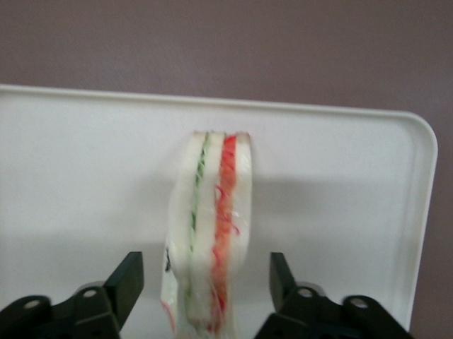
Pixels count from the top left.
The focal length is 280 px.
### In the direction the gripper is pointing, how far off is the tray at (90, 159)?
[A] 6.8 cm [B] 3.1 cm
[A] 6.8 cm

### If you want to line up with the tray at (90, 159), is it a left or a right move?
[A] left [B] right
[A] left

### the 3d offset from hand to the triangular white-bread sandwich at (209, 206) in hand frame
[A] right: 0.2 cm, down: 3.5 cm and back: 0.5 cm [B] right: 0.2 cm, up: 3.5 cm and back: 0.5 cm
[B] right: 0.2 cm, up: 3.5 cm and back: 0.5 cm

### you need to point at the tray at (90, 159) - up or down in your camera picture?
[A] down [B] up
[B] up

